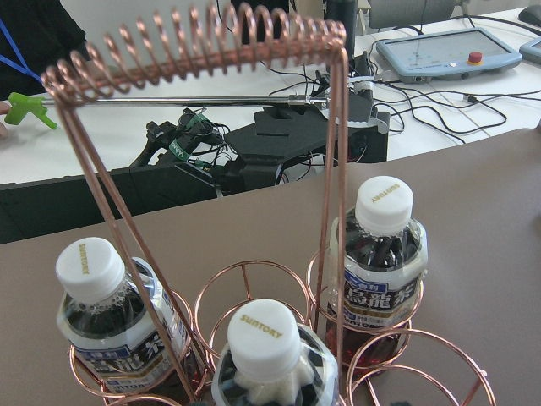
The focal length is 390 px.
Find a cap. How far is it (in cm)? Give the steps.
Position in the image: (90, 270)
Endpoints: (72, 243), (108, 296)
Apparent span = sqrt((108 - 72)^2 + (296 - 243)^2) = 64 px
True span: about 3.4 cm
Distance from the camera = focal length * true span / apparent span = 390 * 3.4 / 64 = 20.7 cm
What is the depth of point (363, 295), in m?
0.25
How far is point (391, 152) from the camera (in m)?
0.77
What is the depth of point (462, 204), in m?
0.51
